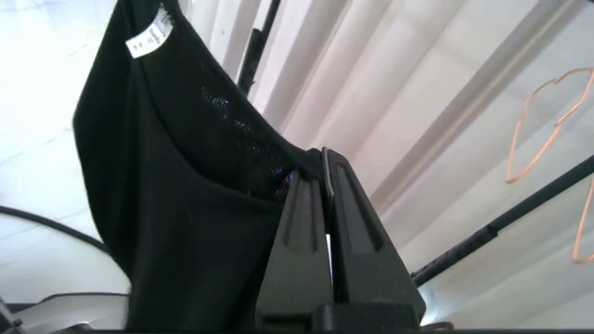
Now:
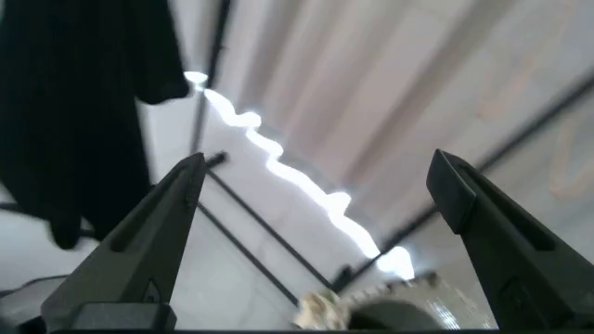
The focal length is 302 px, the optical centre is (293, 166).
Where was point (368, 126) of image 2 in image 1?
[388, 163]
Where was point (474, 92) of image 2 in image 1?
[497, 137]
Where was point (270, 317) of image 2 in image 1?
out of view
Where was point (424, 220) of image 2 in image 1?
[442, 267]
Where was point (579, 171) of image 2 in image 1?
out of view
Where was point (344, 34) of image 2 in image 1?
[368, 73]
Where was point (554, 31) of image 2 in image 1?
[581, 83]
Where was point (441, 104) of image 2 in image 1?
[463, 146]
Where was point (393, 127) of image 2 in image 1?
[413, 166]
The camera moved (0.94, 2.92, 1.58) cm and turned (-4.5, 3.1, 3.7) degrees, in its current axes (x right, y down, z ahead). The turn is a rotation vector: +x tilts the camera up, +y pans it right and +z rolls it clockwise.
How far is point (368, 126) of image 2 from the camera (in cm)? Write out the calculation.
Same point in image 1: (388, 163)
Lens distortion: small
Without the rotation = (388, 163) rotated by (4.5, -3.1, -3.7) degrees = (370, 134)
Shift in y = 134 − 126 = 8 px, too small to triangulate
Depth ≈ 121.2 cm
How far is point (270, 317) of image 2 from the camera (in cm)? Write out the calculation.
Same point in image 1: out of view, so can't triangulate
Depth ≈ 98.6 cm
